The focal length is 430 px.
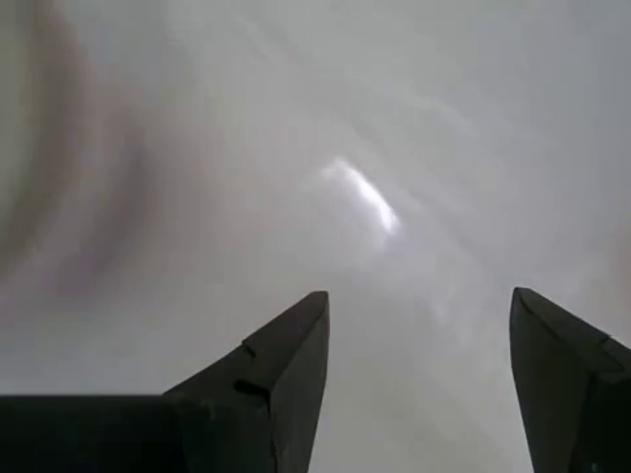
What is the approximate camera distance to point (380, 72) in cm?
27.4

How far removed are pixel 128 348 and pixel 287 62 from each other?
20.2cm

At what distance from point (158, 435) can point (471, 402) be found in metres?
0.244

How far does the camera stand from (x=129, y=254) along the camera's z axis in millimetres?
266

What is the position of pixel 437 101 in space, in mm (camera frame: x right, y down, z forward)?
(79, -87, 269)

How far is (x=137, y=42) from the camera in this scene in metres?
0.285

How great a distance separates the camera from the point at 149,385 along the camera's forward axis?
25.3 cm

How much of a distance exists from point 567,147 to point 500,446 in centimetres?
18.9

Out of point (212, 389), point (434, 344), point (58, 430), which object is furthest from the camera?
point (434, 344)

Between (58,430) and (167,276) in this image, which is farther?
(167,276)

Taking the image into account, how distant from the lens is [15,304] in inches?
10.45

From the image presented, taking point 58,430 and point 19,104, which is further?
point 19,104

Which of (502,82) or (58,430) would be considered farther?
(502,82)

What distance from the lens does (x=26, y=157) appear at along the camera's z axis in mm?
278

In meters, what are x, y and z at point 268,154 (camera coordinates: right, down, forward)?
(-0.029, -0.051, 0.270)

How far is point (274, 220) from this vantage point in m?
0.264

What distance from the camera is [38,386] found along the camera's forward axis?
25.8 cm

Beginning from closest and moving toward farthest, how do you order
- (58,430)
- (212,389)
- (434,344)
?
(58,430) → (212,389) → (434,344)

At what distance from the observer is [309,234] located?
0.261 metres

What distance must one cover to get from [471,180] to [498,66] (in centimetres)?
8.1

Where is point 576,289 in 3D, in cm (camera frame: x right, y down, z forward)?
(16.0, 3.3, 24.7)

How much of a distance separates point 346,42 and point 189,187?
13.8cm

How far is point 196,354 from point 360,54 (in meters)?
0.214
